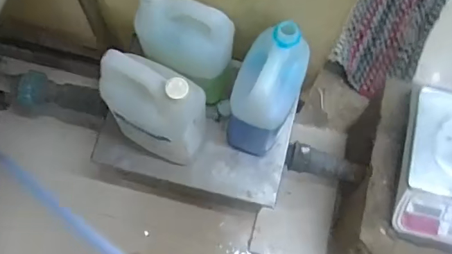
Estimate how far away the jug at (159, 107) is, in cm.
90.8
